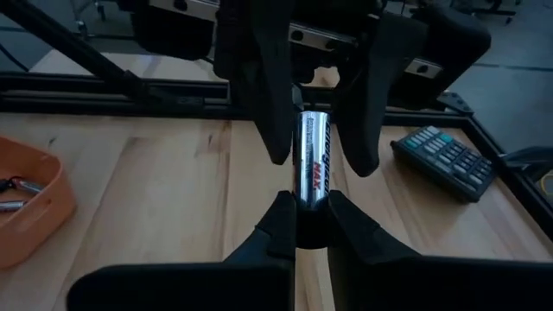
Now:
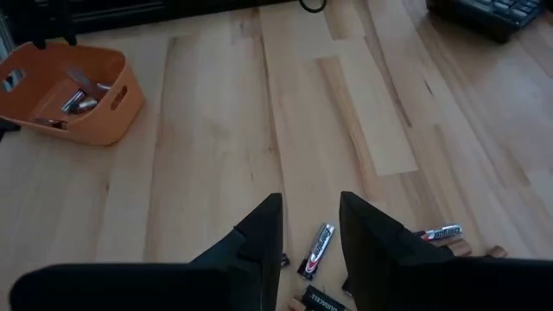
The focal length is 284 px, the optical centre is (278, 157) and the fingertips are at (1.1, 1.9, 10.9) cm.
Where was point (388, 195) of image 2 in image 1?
out of view
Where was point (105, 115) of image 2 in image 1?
[8, 235]
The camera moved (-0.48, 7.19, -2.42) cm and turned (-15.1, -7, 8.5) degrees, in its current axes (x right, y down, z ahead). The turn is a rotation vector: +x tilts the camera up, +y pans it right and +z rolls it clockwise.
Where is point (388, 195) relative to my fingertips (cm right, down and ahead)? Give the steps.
Same point in image 1: out of view, so can't triangulate
Depth by eye ≈ 26.8 cm
Right of the camera = (x − centre x) × depth / focal length = (388 − 278) × 26.8 / 284 = 10.4 cm
Down from the camera = (y − centre y) × depth / focal length = (195 − 157) × 26.8 / 284 = 3.6 cm
Offset = (right, down, depth) − fingertips = (10.4, 3.6, 26.8) − (1.1, 1.9, 10.9) = (9.3, 1.7, 15.9) cm
Between the fingers? no
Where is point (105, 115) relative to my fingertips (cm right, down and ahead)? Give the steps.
Same point in image 1: (8, 235)
Lens distortion: small
With the camera's turn undone = (8, 235) rotated by (15.1, 7, -8.5) degrees = (85, 186)
Parallax in y = 186 − 115 = 71 px
Pixels from centre = 186 − 157 = 29 px
Depth = (focal length × move down − pixels from centre × move ahead) / parallax = (284 × 7.19 − 29 × (-2.42)) / 71 = (2041.96 − (-70.18)) / 71 = 2112.14 / 71 = 29.7 cm
Right of the camera ≈ -18.3 cm
Down from the camera ≈ -4.4 cm
Offset = (right, down, depth) − fingertips = (-18.3, -4.4, 29.7) − (1.1, 1.9, 10.9) = (-19.4, -6.3, 18.8) cm
Between the fingers? no
